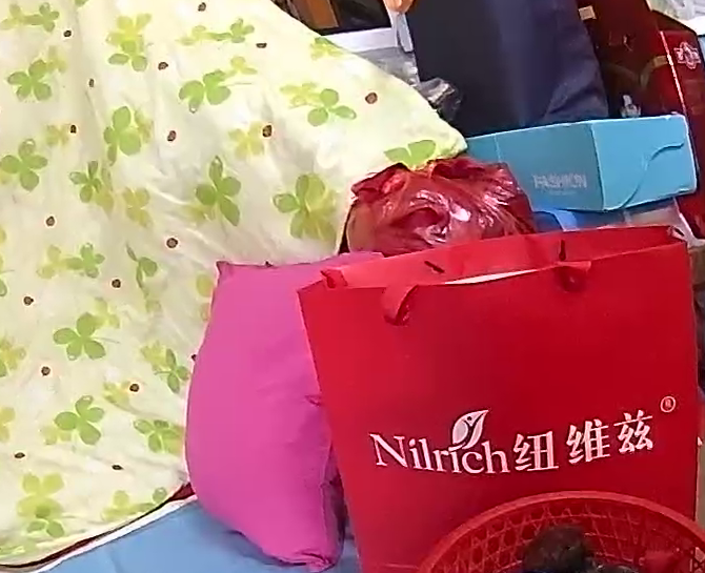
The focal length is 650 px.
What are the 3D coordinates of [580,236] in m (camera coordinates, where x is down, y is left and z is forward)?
(-0.053, -0.210, 0.569)

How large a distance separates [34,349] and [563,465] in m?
1.014

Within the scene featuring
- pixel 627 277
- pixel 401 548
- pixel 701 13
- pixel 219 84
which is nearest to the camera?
pixel 627 277

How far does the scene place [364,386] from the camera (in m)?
0.555

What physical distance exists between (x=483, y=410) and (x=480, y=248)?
0.170 meters

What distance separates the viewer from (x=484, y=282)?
47.4 centimetres

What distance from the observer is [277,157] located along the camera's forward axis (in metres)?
0.920

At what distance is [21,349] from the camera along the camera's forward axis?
3.692 feet

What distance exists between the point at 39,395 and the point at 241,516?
0.586 meters

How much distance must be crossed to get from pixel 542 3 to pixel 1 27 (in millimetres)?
1049

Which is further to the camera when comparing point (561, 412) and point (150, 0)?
point (150, 0)

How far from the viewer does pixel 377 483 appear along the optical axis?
1.914ft

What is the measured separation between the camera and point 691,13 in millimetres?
784

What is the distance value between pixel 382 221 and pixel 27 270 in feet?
2.583

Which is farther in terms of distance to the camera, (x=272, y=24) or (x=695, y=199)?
(x=272, y=24)

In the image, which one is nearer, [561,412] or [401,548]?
[561,412]

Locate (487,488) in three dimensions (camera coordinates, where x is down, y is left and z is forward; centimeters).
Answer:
(16.9, -12.0, 52.7)

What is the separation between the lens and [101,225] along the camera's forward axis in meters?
1.191

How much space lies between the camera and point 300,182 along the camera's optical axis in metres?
0.903

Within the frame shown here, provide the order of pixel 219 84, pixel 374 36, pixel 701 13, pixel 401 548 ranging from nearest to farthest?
pixel 401 548 → pixel 701 13 → pixel 219 84 → pixel 374 36

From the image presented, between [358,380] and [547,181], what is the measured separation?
0.405 meters

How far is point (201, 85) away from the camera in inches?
38.74

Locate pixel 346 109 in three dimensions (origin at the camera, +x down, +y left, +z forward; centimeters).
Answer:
(-25.8, 0.3, 91.3)
